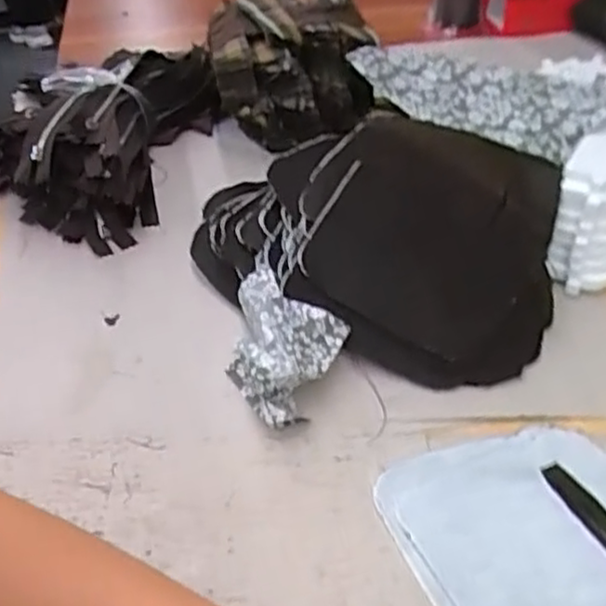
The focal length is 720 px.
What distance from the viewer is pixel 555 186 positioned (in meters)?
0.548

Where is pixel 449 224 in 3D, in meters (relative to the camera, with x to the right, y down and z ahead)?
(0.091, -0.051, 0.491)

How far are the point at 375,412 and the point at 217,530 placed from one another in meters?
0.126

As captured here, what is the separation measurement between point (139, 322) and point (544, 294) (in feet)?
0.892

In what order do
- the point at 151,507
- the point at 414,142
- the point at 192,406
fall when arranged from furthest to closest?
the point at 414,142, the point at 192,406, the point at 151,507

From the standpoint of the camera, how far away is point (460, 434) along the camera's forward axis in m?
0.449

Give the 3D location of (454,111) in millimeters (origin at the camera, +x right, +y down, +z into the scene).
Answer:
(119, -156, 622)

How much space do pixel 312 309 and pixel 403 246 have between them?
71 mm

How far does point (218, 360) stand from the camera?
1.553 ft

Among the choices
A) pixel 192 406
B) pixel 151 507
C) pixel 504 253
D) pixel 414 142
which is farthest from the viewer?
pixel 414 142

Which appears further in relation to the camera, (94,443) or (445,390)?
(445,390)

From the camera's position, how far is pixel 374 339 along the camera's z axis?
0.478 m

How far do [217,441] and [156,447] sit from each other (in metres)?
0.037

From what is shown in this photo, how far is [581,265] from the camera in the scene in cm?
54.2

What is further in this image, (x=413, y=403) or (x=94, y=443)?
(x=413, y=403)

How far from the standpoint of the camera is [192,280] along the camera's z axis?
0.533 meters

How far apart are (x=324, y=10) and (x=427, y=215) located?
0.318 metres

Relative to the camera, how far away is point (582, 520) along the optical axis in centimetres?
40.8

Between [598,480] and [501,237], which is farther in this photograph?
[501,237]

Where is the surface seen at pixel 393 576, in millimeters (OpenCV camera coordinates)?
(43, 139, 377)

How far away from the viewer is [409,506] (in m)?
0.405

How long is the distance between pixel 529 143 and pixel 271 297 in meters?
0.262

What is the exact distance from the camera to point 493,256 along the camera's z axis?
492 millimetres
